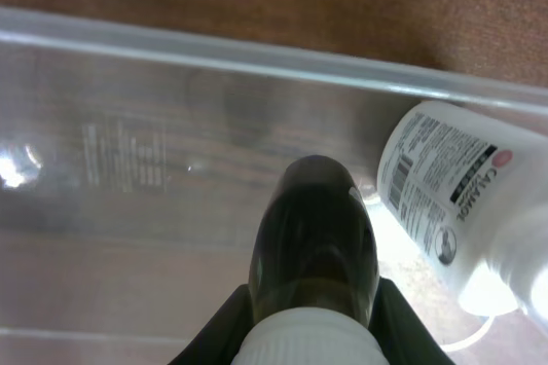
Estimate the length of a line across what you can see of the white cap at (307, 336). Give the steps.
Real size ~ 2.6 cm
Opposite edges: (246, 336), (372, 336)
Size in pixels = 372 - 246 = 126 px
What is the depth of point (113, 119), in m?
0.18
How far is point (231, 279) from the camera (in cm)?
22.4
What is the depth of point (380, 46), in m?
0.17
